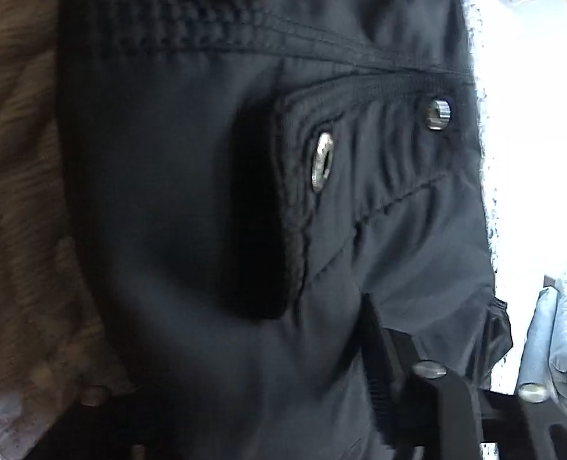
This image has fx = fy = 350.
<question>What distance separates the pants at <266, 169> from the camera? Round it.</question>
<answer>Roughly 0.09 m.</answer>
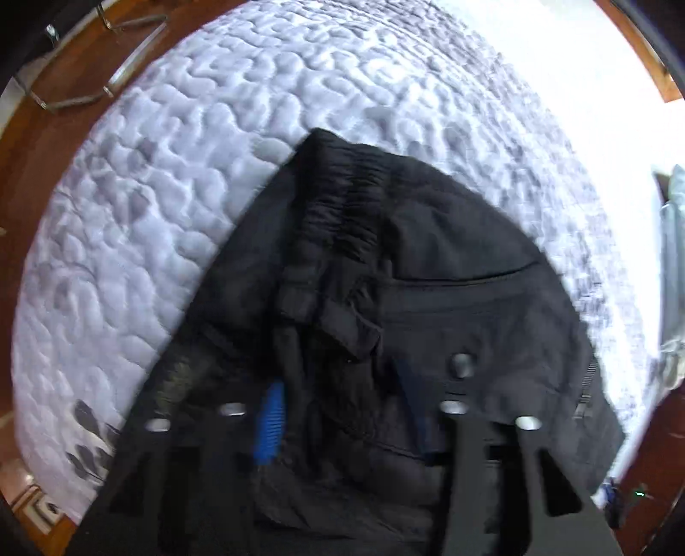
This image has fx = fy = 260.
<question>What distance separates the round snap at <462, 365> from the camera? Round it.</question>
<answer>Roughly 0.13 m.</answer>
